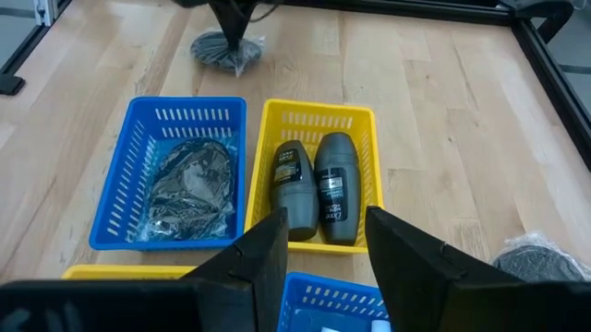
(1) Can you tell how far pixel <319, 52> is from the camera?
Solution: Estimated at 44.1 cm.
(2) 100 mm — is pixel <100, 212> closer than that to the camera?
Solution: No
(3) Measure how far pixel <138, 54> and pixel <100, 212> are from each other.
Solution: It's about 26.8 cm.
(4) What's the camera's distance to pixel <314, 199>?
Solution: Looks like 26.9 cm.
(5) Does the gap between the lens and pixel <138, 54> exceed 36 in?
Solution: No
